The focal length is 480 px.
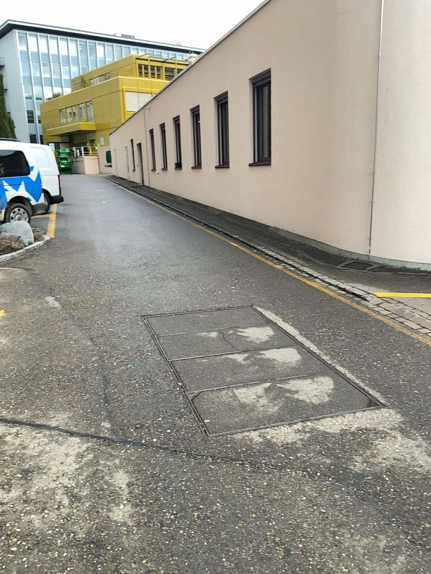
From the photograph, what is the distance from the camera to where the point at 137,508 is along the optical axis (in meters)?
2.13

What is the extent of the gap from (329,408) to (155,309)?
2403 millimetres

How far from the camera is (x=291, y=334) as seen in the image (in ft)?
14.1

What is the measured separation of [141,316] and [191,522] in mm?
2859

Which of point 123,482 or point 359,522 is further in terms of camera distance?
point 123,482

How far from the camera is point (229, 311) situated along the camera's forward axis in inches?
193

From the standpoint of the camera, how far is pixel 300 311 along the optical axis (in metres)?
4.91

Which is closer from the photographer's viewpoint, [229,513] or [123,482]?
[229,513]

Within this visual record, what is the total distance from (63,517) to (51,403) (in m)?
1.09

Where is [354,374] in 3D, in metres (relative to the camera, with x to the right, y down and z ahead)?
(1.03, 0.69, 3.51)

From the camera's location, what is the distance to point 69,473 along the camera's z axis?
7.79 ft

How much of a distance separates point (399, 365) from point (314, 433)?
125 cm

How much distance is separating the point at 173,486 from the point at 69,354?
1.86 metres

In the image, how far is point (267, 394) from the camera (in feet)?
10.6

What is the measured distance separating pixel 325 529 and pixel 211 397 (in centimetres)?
129

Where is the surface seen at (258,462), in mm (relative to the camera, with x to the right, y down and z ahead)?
(227, 943, 2486)

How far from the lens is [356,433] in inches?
109

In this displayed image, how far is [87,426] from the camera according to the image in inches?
111

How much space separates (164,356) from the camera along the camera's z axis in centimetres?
383

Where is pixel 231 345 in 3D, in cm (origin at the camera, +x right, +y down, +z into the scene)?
(14, 55, 406)
